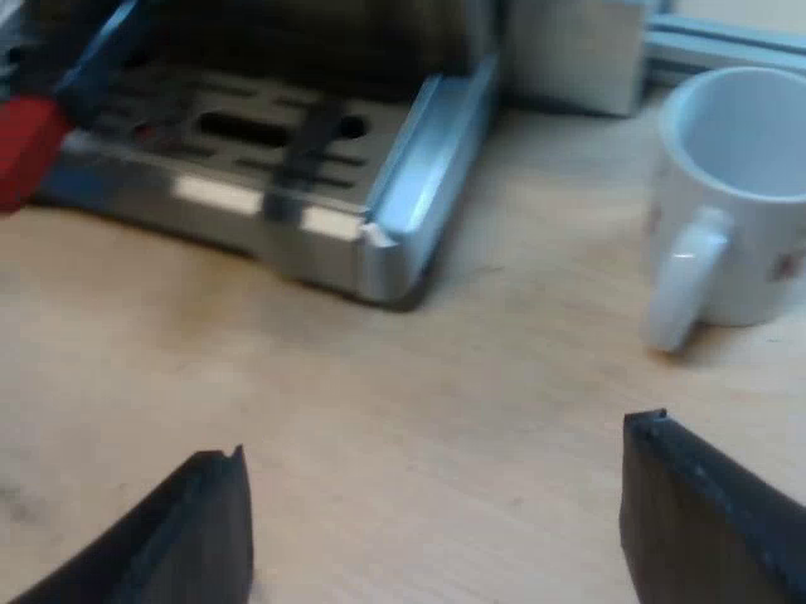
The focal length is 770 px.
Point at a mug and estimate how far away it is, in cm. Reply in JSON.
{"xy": [737, 214], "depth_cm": 31.9}
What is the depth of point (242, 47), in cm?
45.3
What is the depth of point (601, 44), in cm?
43.5
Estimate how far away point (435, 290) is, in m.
0.415
